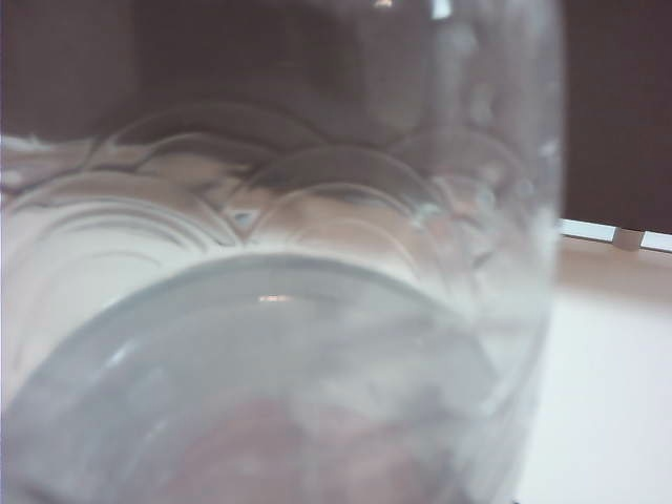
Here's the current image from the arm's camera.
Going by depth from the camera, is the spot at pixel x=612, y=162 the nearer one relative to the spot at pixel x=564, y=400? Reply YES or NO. NO
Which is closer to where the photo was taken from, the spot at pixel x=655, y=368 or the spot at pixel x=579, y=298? The spot at pixel x=655, y=368
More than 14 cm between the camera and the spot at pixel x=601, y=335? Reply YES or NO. YES
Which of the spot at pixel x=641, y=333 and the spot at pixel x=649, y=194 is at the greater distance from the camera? The spot at pixel x=649, y=194
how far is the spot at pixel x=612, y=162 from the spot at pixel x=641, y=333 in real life Roughly 14.5 cm
